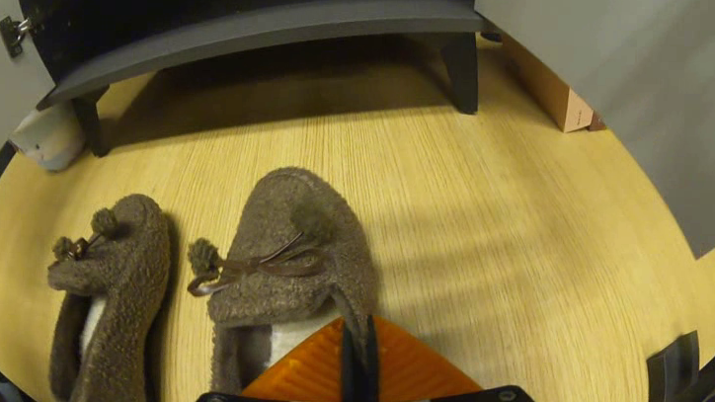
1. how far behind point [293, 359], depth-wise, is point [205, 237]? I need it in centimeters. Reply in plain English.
Seen from the camera, point [205, 237] lies further off than point [293, 359] by about 14.5 centimeters.
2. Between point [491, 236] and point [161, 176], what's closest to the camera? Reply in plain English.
Weighing point [491, 236] against point [161, 176] for camera distance, the nearer is point [491, 236].
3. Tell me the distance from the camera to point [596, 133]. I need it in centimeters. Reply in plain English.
The depth of point [596, 133] is 30.4 centimeters.
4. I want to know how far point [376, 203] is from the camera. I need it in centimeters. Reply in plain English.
The image puts point [376, 203] at a depth of 26.6 centimeters.
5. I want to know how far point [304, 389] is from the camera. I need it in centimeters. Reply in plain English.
Point [304, 389] sits 8.9 centimeters from the camera.
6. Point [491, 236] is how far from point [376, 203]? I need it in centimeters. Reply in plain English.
The distance separating point [376, 203] and point [491, 236] is roughly 10.1 centimeters.
